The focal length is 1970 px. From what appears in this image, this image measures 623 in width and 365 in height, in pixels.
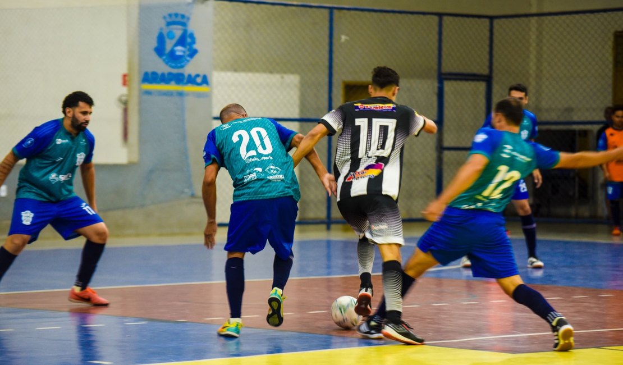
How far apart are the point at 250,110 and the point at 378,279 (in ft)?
53.4

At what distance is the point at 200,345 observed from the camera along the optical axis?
1314cm

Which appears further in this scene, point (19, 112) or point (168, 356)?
point (19, 112)

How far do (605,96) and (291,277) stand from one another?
66.2 ft

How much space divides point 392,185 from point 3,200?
57.1ft

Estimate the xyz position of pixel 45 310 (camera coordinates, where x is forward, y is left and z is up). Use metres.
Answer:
(16.52, 2.22, -1.07)

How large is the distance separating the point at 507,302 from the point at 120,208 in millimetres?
15410

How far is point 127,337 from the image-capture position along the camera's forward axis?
13.8m

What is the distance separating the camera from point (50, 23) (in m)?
30.8

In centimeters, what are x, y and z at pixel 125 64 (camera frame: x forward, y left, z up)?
(3187, 301, 190)

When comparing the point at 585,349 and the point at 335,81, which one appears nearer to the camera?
the point at 585,349

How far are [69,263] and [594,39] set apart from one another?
60.9 ft

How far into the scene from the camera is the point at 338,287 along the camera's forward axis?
63.9 ft

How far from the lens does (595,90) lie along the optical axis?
1594 inches

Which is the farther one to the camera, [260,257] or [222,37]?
[222,37]

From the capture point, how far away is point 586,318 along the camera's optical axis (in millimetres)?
15672

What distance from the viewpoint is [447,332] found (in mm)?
14281

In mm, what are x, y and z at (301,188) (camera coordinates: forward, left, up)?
(38656, 203, -126)

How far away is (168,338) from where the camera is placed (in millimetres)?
13695

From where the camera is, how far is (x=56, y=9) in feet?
101

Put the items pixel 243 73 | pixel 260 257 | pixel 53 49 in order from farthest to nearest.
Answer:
pixel 243 73, pixel 53 49, pixel 260 257

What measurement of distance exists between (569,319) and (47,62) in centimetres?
1679

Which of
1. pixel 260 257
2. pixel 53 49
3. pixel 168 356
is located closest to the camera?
pixel 168 356
